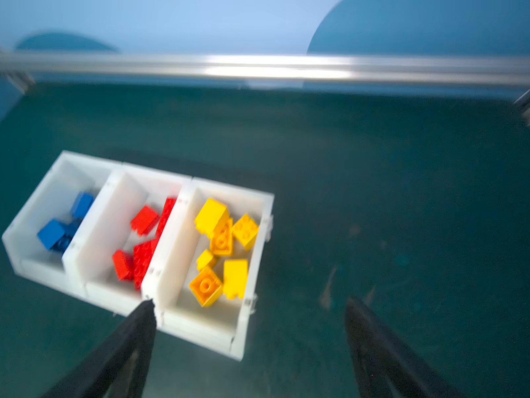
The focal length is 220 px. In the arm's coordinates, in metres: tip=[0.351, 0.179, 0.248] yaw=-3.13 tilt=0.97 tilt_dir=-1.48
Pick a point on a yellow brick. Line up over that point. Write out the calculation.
Yellow brick: at (246, 228)
Going straight down, the gripper lands at: (262, 313)
Error right in the image ≈ -0.016 m
Error up in the image ≈ 0.102 m
Image right, in the arm's axes = (cos(yaw), sin(yaw)) = (cos(-3.13), sin(-3.13)) = (-1.000, -0.012)
Image up, in the arm's axes = (-sin(yaw), cos(yaw)) = (0.012, -1.000)
Move = error right × image right + error up × image up = -0.016 × (-1.000, -0.012) + 0.102 × (0.012, -1.000) = (0.017, -0.102) m
Goal = tip + move = (0.351, 0.179) + (0.017, -0.102) = (0.368, 0.077) m
Distance to move = √(0.017² + (-0.102)²) = 0.103 m
Lined up before the move (within 0.02 m)? 0.103 ≥ 0.02, so no
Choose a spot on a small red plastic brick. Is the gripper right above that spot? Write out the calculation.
Small red plastic brick: at (142, 224)
Going straight down, the gripper lands at: (262, 313)
Error right in the image ≈ -0.190 m
Error up in the image ≈ 0.122 m
Image right, in the arm's axes = (cos(yaw), sin(yaw)) = (cos(-3.13), sin(-3.13)) = (-1.000, -0.012)
Image up, in the arm's axes = (-sin(yaw), cos(yaw)) = (0.012, -1.000)
Move = error right × image right + error up × image up = -0.190 × (-1.000, -0.012) + 0.122 × (0.012, -1.000) = (0.191, -0.120) m
Goal = tip + move = (0.351, 0.179) + (0.191, -0.120) = (0.542, 0.059) m
Distance to move = √(0.191² + (-0.120)²) = 0.226 m
Lined up (within 0.02 m)? 0.226 ≥ 0.02, so no
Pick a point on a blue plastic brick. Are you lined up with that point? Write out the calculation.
Blue plastic brick: at (82, 203)
Going straight down, the gripper lands at: (262, 313)
Error right in the image ≈ -0.303 m
Error up in the image ≈ 0.161 m
Image right, in the arm's axes = (cos(yaw), sin(yaw)) = (cos(-3.13), sin(-3.13)) = (-1.000, -0.012)
Image up, in the arm's axes = (-sin(yaw), cos(yaw)) = (0.012, -1.000)
Move = error right × image right + error up × image up = -0.303 × (-1.000, -0.012) + 0.161 × (0.012, -1.000) = (0.305, -0.157) m
Goal = tip + move = (0.351, 0.179) + (0.305, -0.157) = (0.656, 0.022) m
Distance to move = √(0.305² + (-0.157)²) = 0.343 m
Lined up (within 0.02 m)? 0.343 ≥ 0.02, so no
